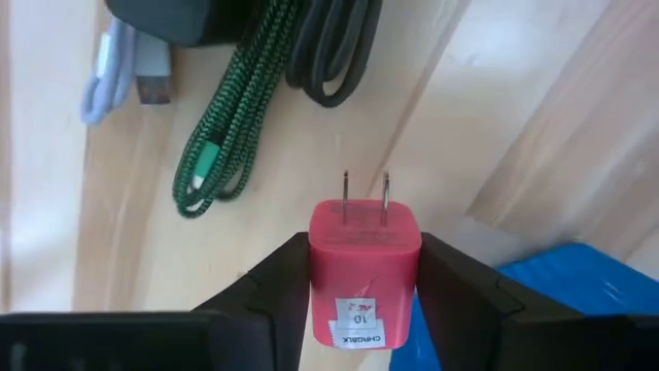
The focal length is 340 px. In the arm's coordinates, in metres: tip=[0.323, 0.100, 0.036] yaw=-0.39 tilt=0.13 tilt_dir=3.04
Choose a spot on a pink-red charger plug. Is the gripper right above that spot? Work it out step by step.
Pink-red charger plug: at (365, 270)
Going straight down, the gripper lands at: (362, 245)
Offset right in the image ≈ 0.001 m
Offset up in the image ≈ 0.004 m
Image right, in the arm's axes = (cos(yaw), sin(yaw)) = (cos(-0.39), sin(-0.39)) = (0.925, -0.380)
Image up, in the arm's axes = (-sin(yaw), cos(yaw)) = (0.380, 0.925)
Move = offset right × image right + offset up × image up = 0.001 × (0.925, -0.380) + 0.004 × (0.380, 0.925) = (0.002, 0.003) m
Goal = tip + move = (0.323, 0.100) + (0.002, 0.003) = (0.325, 0.103) m
Length of the move = √(0.002² + 0.003²) = 0.004 m
Lined up (within 0.02 m)? 0.004 < 0.02, so yes
